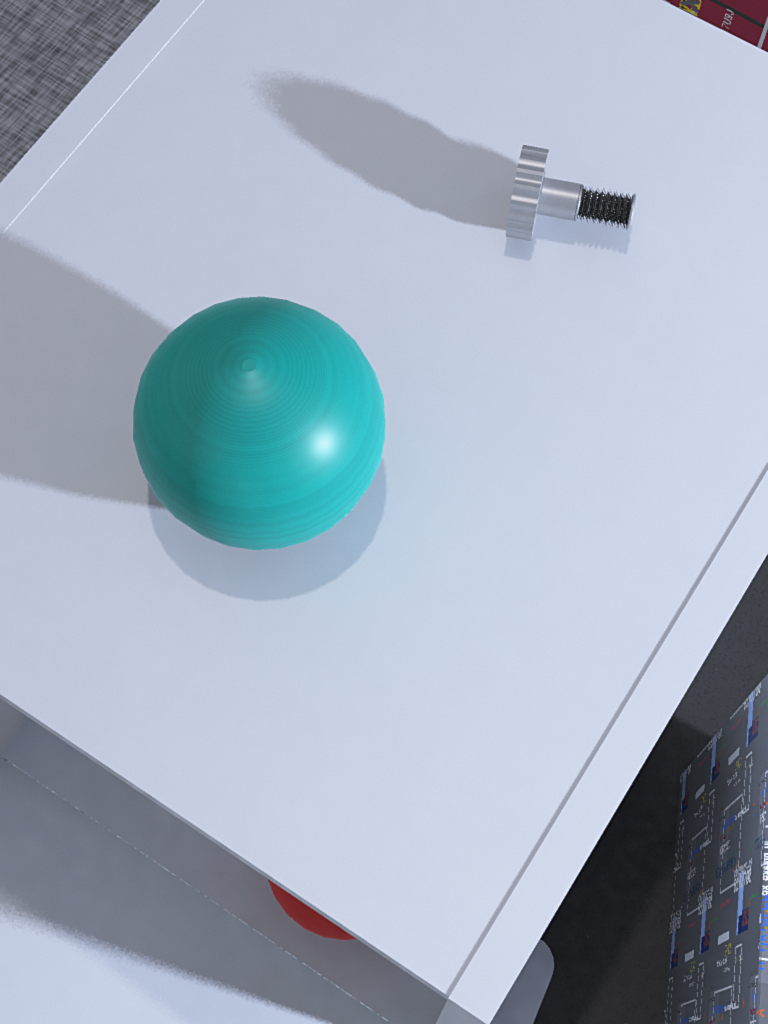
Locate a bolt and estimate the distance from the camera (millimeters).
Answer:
(558, 198), 467 millimeters

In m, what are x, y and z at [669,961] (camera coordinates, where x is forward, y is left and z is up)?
(0.702, -0.133, -0.210)

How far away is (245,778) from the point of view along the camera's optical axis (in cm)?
41.9

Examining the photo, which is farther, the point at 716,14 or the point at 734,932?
the point at 716,14

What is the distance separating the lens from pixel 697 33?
0.514m

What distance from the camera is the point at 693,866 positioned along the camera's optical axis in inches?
26.45

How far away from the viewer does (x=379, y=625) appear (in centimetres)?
43.6

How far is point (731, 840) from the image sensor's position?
1.954 feet

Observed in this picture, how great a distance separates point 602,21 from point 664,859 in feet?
1.315

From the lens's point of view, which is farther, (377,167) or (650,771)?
(650,771)

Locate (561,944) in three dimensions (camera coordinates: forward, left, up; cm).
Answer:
(71.1, -8.4, -20.5)

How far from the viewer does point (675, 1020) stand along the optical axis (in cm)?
66.6

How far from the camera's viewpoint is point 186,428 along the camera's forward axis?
39.0 cm

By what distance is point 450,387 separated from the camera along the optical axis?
464 mm

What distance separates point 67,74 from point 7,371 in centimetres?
143.9

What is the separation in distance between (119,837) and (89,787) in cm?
2.8

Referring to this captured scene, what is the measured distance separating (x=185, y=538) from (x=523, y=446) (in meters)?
0.106

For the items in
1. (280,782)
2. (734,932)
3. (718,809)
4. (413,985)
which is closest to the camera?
(280,782)
